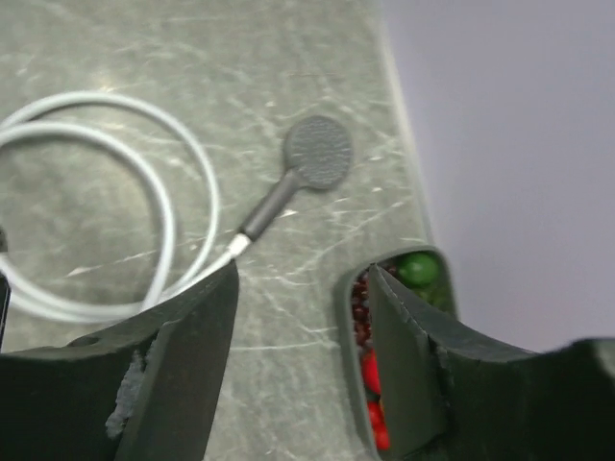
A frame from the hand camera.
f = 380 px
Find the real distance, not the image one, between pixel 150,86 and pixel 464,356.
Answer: 55.7cm.
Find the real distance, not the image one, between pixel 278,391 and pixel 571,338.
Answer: 47.4cm.
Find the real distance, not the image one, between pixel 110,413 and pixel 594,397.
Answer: 6.6cm.
